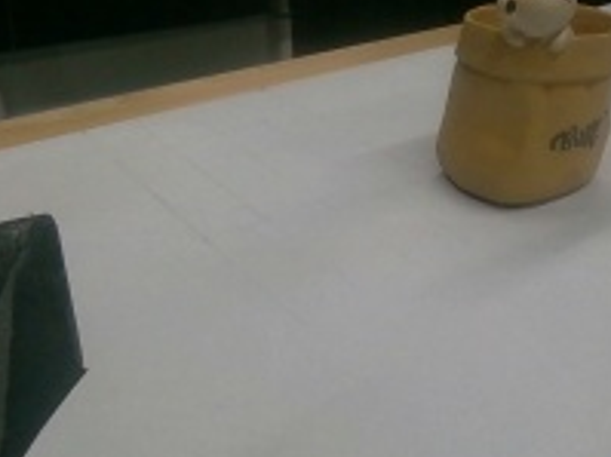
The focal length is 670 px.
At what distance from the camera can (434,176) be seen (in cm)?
34.2

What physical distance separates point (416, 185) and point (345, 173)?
3.8 centimetres

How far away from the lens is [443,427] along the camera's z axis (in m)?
0.196

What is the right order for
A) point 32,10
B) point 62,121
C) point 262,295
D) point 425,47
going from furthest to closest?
point 32,10 > point 425,47 > point 62,121 > point 262,295

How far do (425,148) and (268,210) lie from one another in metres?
0.107

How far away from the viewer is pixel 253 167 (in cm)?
35.8

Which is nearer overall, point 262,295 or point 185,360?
point 185,360

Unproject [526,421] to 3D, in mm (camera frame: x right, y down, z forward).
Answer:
(68, 59, 195)

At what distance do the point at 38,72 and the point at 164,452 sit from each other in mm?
1611

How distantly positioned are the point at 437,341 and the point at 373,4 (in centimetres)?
191.9

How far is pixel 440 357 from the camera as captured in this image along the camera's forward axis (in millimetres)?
223

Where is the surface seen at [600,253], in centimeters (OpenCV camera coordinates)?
(12.7, 1.0, 27.6)

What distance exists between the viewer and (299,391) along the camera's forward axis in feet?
0.698

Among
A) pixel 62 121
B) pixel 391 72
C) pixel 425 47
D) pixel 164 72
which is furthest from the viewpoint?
pixel 164 72

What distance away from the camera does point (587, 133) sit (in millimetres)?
299

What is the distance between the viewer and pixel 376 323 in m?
0.241

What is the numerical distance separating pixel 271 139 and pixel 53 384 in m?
0.316

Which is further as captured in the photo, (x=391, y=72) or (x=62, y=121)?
(x=391, y=72)

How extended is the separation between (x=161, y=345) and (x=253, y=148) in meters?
0.168

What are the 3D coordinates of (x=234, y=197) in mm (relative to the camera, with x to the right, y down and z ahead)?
(-33, -14, 329)

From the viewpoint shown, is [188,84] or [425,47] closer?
[188,84]

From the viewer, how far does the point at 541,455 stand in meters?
0.184

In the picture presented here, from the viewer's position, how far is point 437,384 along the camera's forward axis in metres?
0.211
